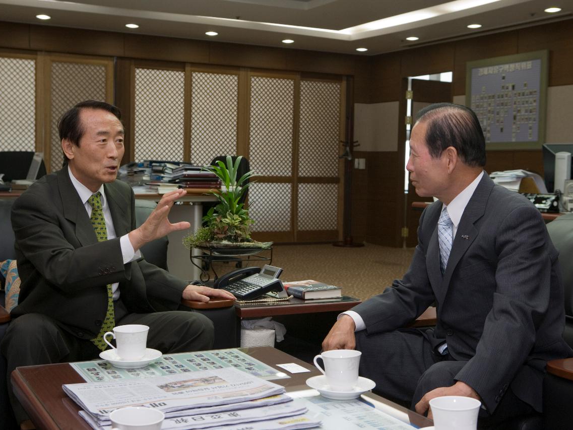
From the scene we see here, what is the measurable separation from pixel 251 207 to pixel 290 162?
0.85 m

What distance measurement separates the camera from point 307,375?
5.90ft

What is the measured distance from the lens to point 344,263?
7.76 m

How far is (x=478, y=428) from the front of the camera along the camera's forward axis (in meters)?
1.95

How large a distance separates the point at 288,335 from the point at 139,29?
19.1 feet

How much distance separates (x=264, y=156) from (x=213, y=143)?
0.73 m

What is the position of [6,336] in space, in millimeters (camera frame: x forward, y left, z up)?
(2316, 974, -423)

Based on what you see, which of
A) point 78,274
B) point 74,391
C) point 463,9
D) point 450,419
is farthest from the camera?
point 463,9

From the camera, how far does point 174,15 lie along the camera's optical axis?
740cm

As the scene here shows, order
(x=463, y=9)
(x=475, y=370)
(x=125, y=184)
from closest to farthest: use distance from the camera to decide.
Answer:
1. (x=475, y=370)
2. (x=125, y=184)
3. (x=463, y=9)

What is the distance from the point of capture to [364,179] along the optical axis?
967cm

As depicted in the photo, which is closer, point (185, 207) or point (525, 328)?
point (525, 328)

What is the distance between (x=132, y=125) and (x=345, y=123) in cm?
305

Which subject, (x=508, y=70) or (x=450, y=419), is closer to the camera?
(x=450, y=419)

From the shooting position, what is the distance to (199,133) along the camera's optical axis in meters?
8.60

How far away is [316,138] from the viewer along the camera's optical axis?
367 inches

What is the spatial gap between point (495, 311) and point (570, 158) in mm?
2689

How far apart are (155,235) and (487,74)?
640 cm

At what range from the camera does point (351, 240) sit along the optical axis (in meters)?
9.38

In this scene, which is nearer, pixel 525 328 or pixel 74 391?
pixel 74 391

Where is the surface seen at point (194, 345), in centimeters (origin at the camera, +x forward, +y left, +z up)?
(250, 35, -49)

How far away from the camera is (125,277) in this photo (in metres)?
2.37

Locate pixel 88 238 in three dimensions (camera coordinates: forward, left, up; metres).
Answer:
(2.51, 0.74, -0.09)
